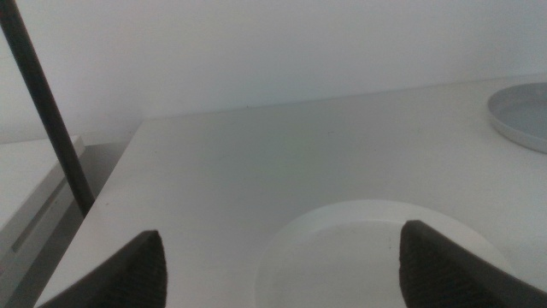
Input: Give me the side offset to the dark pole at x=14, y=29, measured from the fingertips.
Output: 9.5 inches left
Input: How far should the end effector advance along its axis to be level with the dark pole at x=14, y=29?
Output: about 10.9 inches
